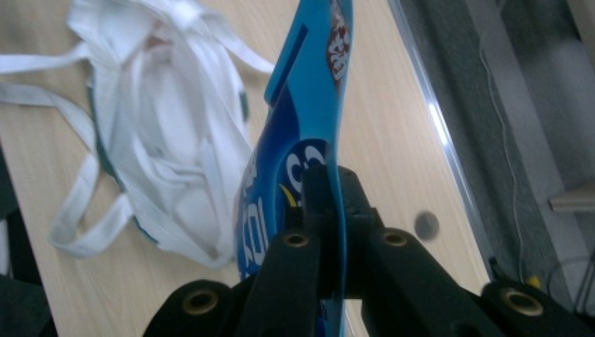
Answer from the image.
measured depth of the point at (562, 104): 1542 mm.
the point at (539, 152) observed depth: 1452 mm.
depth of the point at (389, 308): 61 mm.
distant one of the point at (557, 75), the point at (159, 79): The point at (557, 75).
